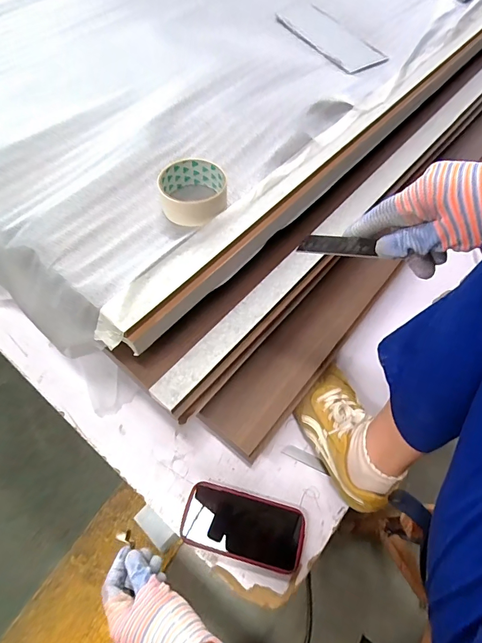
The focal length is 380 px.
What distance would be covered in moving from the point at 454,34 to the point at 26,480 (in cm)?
123.5

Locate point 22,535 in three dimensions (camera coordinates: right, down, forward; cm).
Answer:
(-39.5, 38.6, 67.9)

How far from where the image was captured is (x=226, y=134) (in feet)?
1.858

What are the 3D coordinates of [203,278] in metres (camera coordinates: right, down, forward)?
(-0.049, -0.055, 0.485)

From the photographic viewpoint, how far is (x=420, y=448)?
0.447 meters

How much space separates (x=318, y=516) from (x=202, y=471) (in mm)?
185

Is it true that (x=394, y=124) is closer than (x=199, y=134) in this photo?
No

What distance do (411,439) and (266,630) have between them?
461mm

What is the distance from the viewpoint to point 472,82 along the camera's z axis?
86.7 cm

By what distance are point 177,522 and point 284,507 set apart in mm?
159

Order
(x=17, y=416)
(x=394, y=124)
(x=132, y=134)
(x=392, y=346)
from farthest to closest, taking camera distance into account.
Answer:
(x=17, y=416)
(x=394, y=124)
(x=132, y=134)
(x=392, y=346)

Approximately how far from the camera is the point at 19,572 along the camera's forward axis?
664 millimetres

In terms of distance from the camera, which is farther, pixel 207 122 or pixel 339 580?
pixel 339 580

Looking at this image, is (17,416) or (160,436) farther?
(17,416)

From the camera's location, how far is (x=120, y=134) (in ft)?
1.856

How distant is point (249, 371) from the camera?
580 mm

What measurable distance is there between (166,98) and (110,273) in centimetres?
33.7

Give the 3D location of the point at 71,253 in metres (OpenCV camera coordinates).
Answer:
(-0.209, -0.083, 0.464)

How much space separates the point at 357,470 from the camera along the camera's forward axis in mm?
524

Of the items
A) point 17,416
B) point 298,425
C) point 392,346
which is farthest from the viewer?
point 17,416

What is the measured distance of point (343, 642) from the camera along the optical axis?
64.3 centimetres

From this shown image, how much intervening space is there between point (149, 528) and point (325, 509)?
0.345 meters

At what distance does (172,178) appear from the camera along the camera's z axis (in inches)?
19.78
